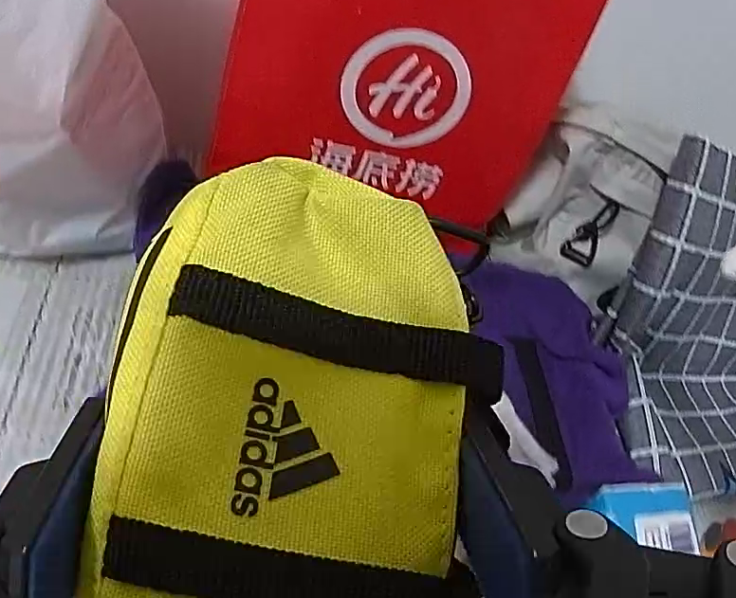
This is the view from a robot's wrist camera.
**distance camera the surface at (515, 494)**
Around 8.9 cm.

**distance camera the surface at (608, 386)**
Around 43.1 cm.

**distance camera the surface at (487, 581)**
Around 8.7 cm.

**distance camera the surface at (260, 38)**
Around 32.1 cm.

**distance camera the surface at (191, 362)**
Around 9.3 cm.

**distance camera the surface at (673, 455)**
Around 42.2 cm.

**Can you tell if the surface at (497, 577) is more than 11 cm away from the camera? (Y/N)**
N.

**how far between the surface at (191, 362) and the surface at (487, 581)**
Around 6.1 cm.

